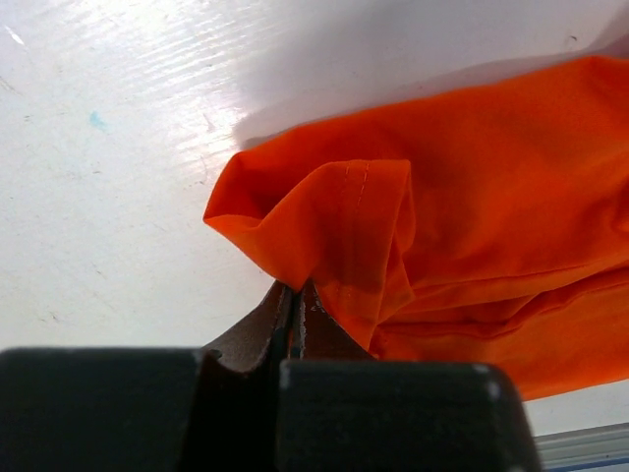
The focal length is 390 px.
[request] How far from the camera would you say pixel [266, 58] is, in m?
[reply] 0.124 meters
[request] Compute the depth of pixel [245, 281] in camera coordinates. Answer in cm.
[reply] 19.3 centimeters
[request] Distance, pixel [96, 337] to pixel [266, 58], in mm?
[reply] 188 millimeters
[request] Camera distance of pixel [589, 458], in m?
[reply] 0.349 meters
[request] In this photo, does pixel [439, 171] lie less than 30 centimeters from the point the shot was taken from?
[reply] Yes
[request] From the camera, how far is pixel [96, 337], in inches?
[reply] 8.7 inches
